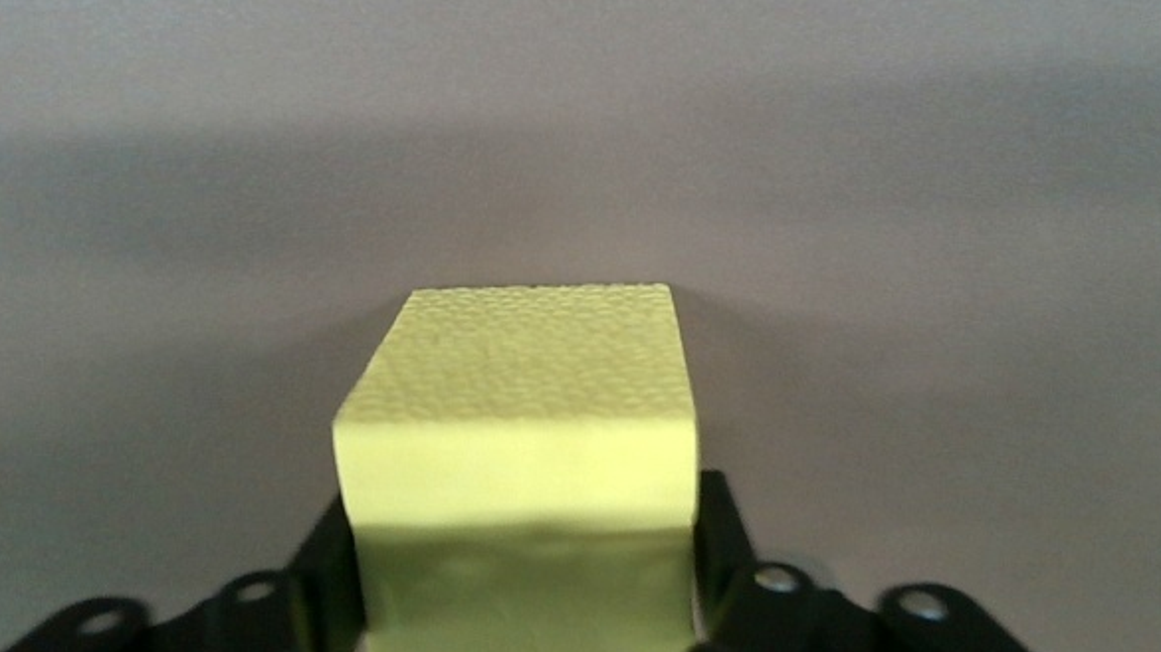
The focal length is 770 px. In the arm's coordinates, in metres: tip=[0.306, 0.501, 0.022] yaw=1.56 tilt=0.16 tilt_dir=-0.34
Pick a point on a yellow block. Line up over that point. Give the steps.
Yellow block: pixel (522, 476)
Where the gripper would land: (539, 500)
Error right in the image: about 0.002 m
Error up in the image: about 0.029 m
Image right, in the arm's axes = (cos(yaw), sin(yaw)) = (cos(1.56), sin(1.56)) = (0.011, 1.000)
Image up, in the arm's axes = (-sin(yaw), cos(yaw)) = (-1.000, 0.011)
Move = error right * image right + error up * image up = 0.002 * (0.011, 1.000) + 0.029 * (-1.000, 0.011) = (-0.029, 0.002) m
New position = tip + move = (0.306, 0.501) + (-0.029, 0.002) = (0.277, 0.503) m
Length of the move = sqrt((-0.029)^2 + 0.002^2) = 0.029 m
Already lined up (within 0.02 m)? 0.029 >= 0.02, so no
